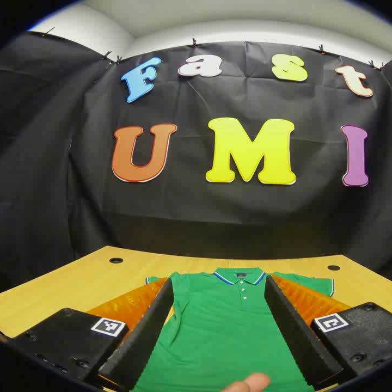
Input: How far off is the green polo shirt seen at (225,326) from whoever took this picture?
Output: 9.9 in.
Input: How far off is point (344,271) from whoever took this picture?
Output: 15.4 in.
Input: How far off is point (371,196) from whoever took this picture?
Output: 18.3 in.
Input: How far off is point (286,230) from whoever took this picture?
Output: 23.2 in.
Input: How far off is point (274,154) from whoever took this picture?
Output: 22.8 in.
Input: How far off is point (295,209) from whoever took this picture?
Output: 22.3 in.
